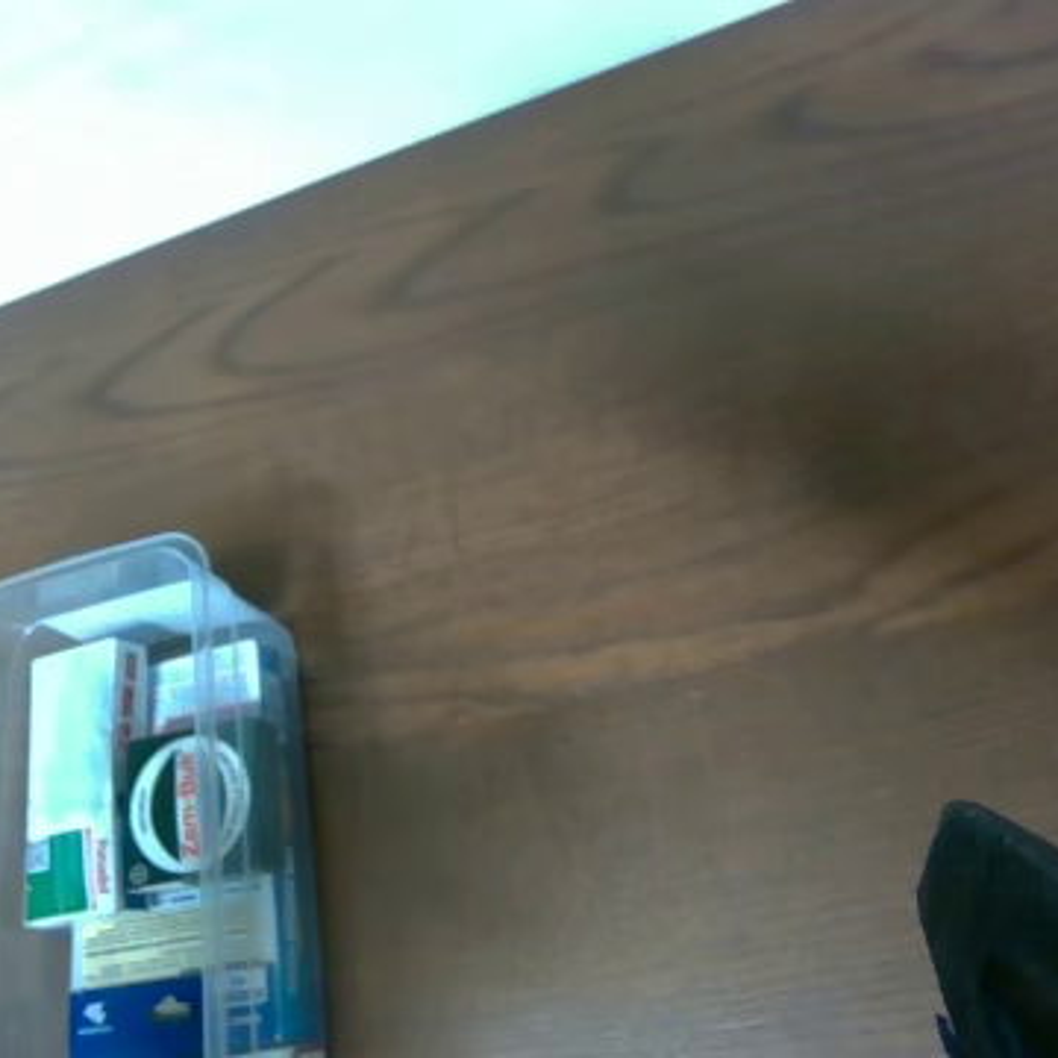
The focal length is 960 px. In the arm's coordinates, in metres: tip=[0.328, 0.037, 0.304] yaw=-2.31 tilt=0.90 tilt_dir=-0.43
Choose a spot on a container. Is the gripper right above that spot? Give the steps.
Container: pixel (142, 592)
Going straight down, the gripper lands at: (745, 924)
Offset right in the image ≈ -0.246 m
Offset up in the image ≈ 0.141 m
Image right, in the arm's axes = (cos(yaw), sin(yaw)) = (cos(-2.31), sin(-2.31)) = (-0.674, -0.739)
Image up, in the arm's axes = (-sin(yaw), cos(yaw)) = (0.739, -0.674)
Move = offset right × image right + offset up × image up = -0.246 × (-0.674, -0.739) + 0.141 × (0.739, -0.674) = (0.270, 0.087) m
New position = tip + move = (0.328, 0.037) + (0.270, 0.087) = (0.598, 0.124) m
Distance to move = √(0.270² + 0.087²) = 0.284 m
Lined up (within 0.02 m)? 0.284 ≥ 0.02, so no
